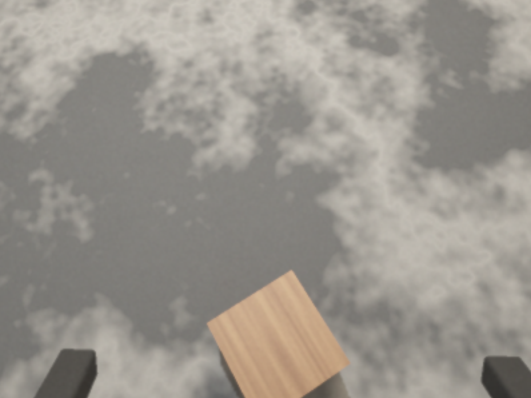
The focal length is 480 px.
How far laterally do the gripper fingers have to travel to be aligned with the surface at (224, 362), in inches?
Probably 0.8 inches to the left.
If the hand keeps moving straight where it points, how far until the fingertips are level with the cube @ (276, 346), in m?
About 0.036 meters along the axis.
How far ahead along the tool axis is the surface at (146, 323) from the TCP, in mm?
Estimated 72 millimeters.
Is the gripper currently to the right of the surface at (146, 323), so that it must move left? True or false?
True
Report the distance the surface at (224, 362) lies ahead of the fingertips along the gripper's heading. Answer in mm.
The surface at (224, 362): 61 millimeters.
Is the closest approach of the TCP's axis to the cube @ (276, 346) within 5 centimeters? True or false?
True
